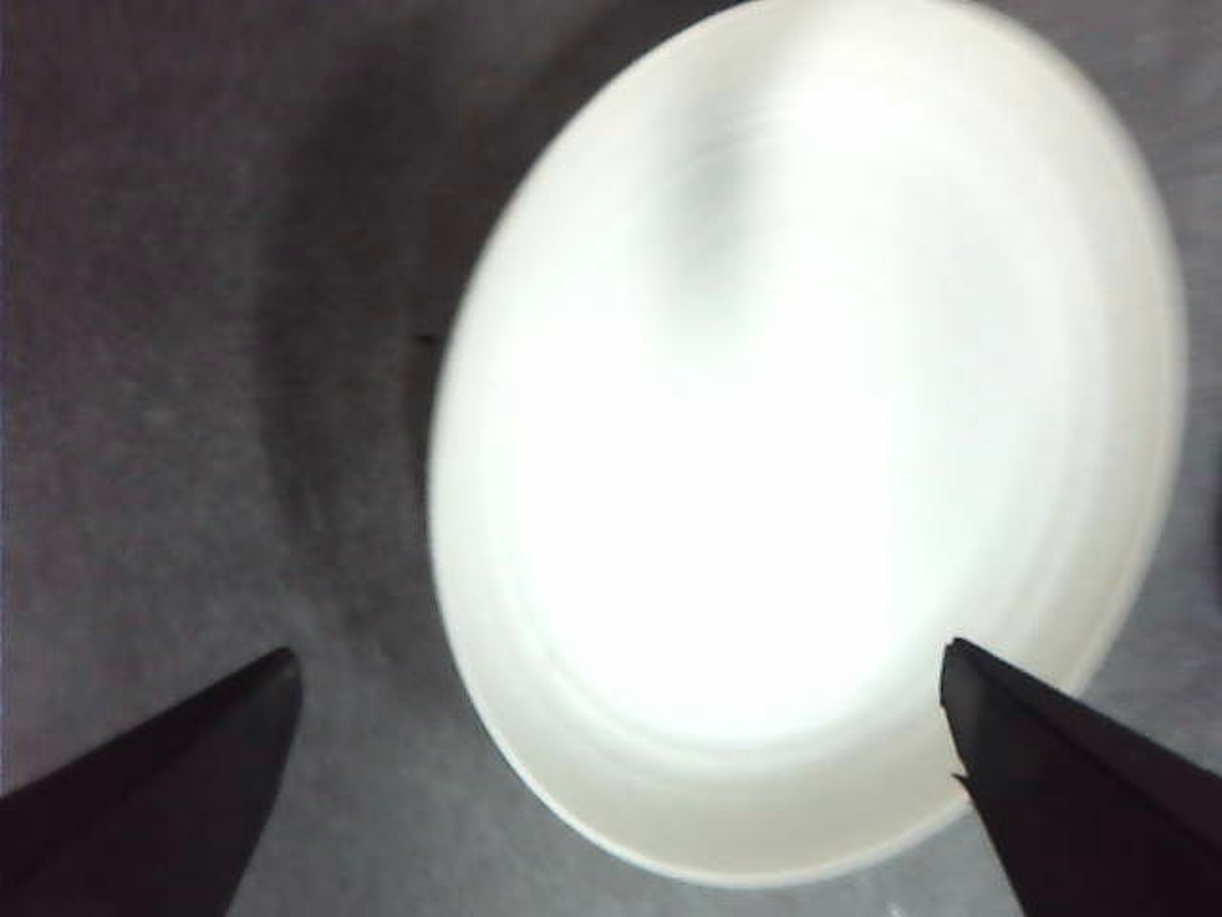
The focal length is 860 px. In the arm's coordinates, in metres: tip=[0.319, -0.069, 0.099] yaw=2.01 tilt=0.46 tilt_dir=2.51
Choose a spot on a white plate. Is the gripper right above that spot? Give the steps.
White plate: at (802, 438)
Where the gripper would land: (506, 559)
Gap right in the image ≈ 0.079 m
Gap up in the image ≈ 0.020 m
Image right, in the arm's axes = (cos(yaw), sin(yaw)) = (cos(2.01), sin(2.01)) = (-0.425, 0.905)
Image up, in the arm's axes = (-sin(yaw), cos(yaw)) = (-0.905, -0.425)
Move = gap right * image right + gap up * image up = 0.079 * (-0.425, 0.905) + 0.020 * (-0.905, -0.425) = (-0.052, 0.063) m
New position = tip + move = (0.319, -0.069) + (-0.052, 0.063) = (0.267, -0.006) m
Distance to move = sqrt((-0.052)^2 + 0.063^2) = 0.082 m
Lined up (within 0.02 m)? 0.082 >= 0.02, so no
